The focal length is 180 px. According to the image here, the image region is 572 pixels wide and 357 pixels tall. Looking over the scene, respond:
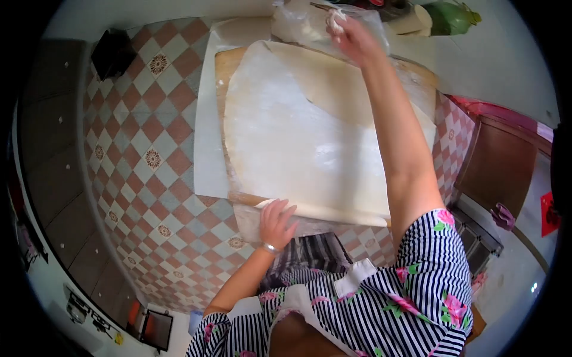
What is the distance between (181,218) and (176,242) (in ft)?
0.994

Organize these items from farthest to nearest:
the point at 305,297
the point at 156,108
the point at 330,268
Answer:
the point at 156,108
the point at 330,268
the point at 305,297

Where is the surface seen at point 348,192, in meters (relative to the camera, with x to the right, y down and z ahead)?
(0.198, 0.077, 0.556)

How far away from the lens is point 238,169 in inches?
19.12

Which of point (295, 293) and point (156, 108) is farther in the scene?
point (156, 108)

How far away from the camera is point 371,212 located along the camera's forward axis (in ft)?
1.891

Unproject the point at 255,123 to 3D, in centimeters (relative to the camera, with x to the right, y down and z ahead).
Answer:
(-7.9, -11.6, 44.9)

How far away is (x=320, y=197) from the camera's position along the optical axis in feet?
1.807

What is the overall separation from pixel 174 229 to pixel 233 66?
1295 mm

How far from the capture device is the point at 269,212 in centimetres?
46.1

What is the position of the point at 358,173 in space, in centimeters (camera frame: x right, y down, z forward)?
(22.2, 1.3, 53.6)

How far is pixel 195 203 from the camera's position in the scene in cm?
110.2

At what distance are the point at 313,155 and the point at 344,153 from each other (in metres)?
0.091

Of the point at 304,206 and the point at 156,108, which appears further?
the point at 156,108

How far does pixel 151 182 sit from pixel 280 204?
106.1cm

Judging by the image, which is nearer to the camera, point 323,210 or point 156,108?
point 323,210

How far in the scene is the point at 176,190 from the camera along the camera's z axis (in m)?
1.043

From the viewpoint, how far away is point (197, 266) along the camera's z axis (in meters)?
1.326

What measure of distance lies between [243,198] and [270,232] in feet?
0.395

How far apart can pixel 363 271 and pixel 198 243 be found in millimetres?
1372

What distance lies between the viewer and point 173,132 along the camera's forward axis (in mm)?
928

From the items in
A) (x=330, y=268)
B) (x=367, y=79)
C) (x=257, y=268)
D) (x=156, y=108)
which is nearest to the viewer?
(x=367, y=79)

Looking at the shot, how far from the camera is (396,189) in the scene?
0.879 feet
